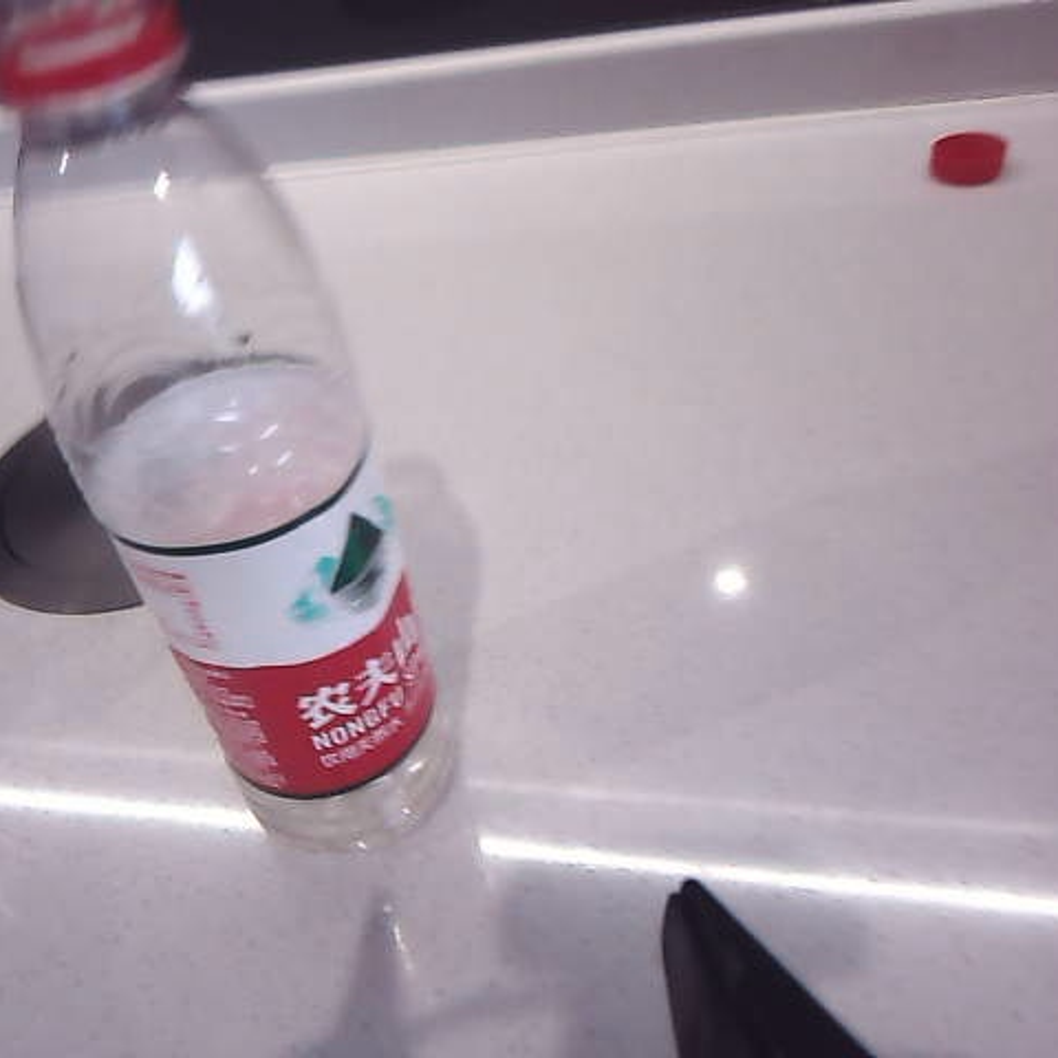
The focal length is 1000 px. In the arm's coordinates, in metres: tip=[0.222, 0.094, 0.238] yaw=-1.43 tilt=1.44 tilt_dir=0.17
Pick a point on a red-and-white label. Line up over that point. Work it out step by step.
Red-and-white label: at (309, 657)
Going straight down, the gripper lands: below the image
Gap right in the image ~ -0.027 m
Gap up in the image ~ 0.106 m
Image right, in the arm's axes = (cos(yaw), sin(yaw)) = (cos(-1.43), sin(-1.43)) = (0.140, -0.990)
Image up, in the arm's axes = (-sin(yaw), cos(yaw)) = (0.990, 0.140)
Move = gap right * image right + gap up * image up = -0.027 * (0.140, -0.990) + 0.106 * (0.990, 0.140) = (0.101, 0.042) m
Goal = tip + move = (0.222, 0.094) + (0.101, 0.042) = (0.323, 0.136) m
Length of the move = sqrt(0.101**2 + 0.042**2) = 0.109 m
Lined up to begin with (within 0.02 m)? 0.109 >= 0.02, so no
